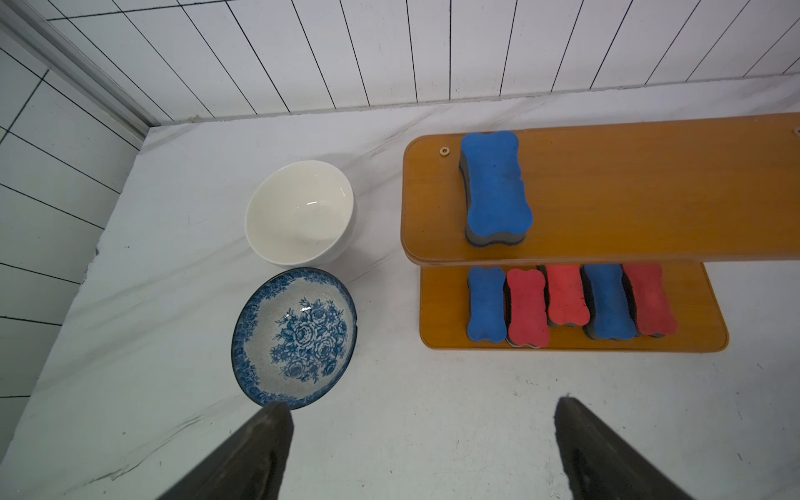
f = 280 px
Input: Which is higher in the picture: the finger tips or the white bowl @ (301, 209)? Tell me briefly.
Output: The white bowl @ (301, 209) is higher in the picture.
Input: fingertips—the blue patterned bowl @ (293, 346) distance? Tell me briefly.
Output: 241 mm from the fingertips.
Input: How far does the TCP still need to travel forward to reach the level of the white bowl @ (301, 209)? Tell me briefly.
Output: 270 mm or so.
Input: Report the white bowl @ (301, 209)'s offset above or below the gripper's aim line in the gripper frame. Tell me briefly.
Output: Move 26 mm down.
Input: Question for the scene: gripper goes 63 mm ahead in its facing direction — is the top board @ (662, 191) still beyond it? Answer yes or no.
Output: yes
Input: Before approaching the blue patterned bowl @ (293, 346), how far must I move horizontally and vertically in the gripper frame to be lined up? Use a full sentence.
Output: It's 127 mm left and 130 mm down in the gripper's frame.
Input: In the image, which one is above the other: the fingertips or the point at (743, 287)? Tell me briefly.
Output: The point at (743, 287) appears above the fingertips in the image.
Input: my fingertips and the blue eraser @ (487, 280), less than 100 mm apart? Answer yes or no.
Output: no
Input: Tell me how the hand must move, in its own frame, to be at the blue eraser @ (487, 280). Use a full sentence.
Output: It's 74 mm right, 64 mm down and 177 mm forward in the gripper's frame.
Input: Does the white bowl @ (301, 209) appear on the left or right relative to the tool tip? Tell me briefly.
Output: That's left.
